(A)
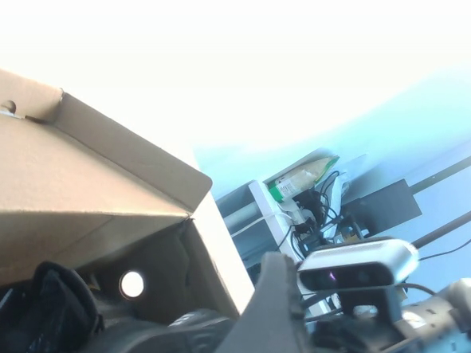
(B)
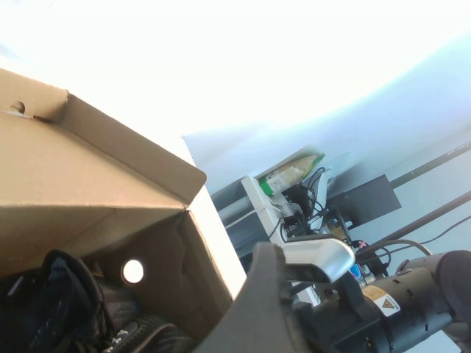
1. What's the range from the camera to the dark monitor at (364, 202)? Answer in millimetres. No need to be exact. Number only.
2106
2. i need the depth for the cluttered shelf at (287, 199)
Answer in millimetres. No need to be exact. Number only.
1612
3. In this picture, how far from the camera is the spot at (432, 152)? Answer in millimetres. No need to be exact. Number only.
2316
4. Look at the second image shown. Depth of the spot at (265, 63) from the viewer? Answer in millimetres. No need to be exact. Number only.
882
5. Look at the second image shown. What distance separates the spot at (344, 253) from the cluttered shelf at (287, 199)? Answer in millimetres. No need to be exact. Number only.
1329
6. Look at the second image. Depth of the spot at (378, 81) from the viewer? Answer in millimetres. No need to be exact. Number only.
1223
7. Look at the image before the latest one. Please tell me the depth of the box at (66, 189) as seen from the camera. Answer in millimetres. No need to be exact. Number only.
347
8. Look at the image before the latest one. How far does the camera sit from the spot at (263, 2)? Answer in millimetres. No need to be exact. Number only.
733
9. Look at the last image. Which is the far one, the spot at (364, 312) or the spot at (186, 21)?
spot at (186, 21)
